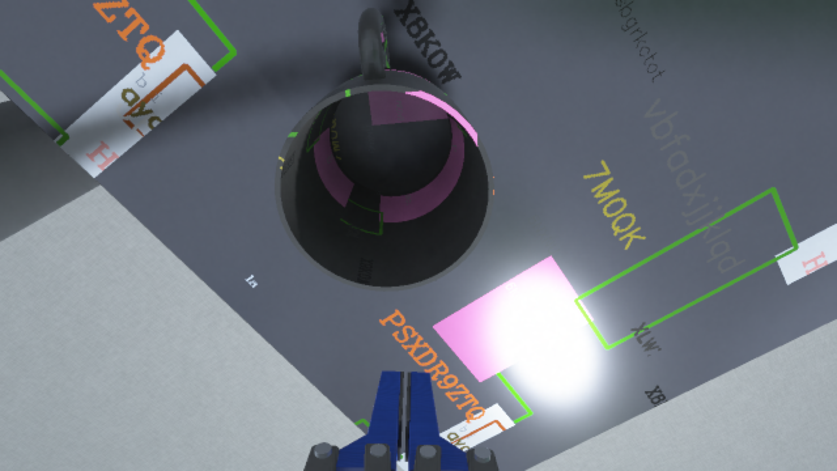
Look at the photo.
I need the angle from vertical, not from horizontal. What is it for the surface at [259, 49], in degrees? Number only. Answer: 90
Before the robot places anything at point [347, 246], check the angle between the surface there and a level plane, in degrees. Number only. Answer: 89
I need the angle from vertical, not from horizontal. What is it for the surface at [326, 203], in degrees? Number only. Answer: 3
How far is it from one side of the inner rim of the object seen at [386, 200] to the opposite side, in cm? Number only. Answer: 9.0
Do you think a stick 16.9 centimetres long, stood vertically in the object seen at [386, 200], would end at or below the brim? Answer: Nope
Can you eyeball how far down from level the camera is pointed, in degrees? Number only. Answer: 65
